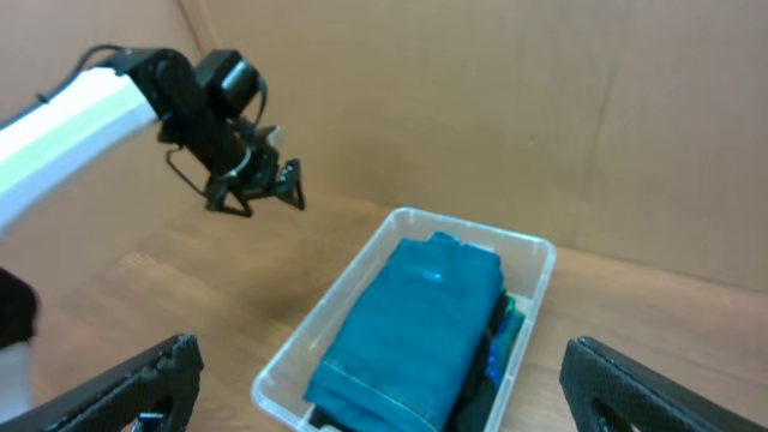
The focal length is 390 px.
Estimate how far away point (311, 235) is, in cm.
90.0
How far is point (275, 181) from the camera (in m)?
0.518
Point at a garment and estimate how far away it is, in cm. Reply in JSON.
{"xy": [385, 383], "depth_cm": 46.1}
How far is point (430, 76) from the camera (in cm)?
69.4
